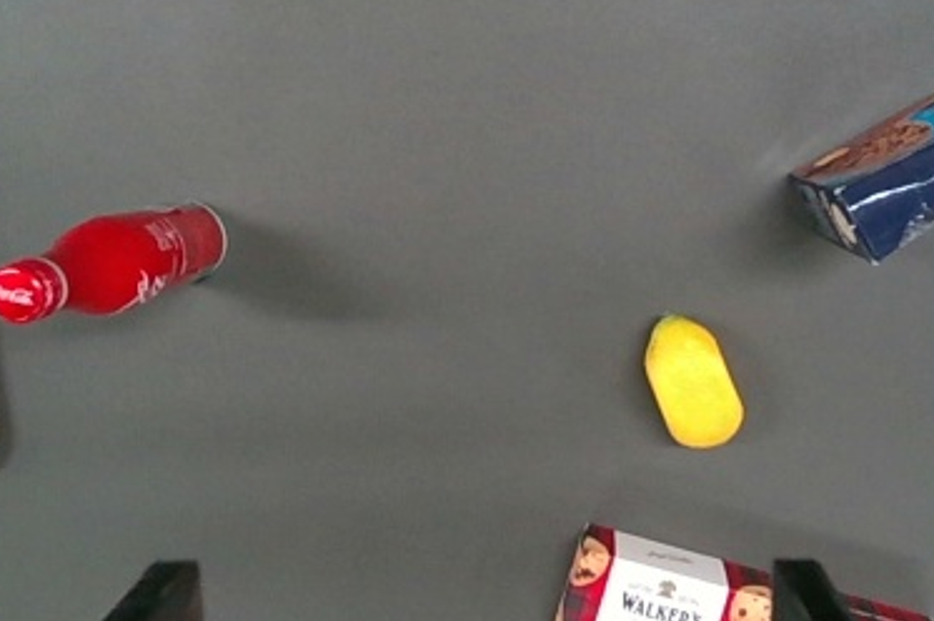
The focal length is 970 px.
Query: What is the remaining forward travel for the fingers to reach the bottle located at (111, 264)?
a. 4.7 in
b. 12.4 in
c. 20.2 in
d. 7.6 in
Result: b
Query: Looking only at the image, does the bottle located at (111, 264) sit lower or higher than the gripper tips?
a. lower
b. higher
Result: b
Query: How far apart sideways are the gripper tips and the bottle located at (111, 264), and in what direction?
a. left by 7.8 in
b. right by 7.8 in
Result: a
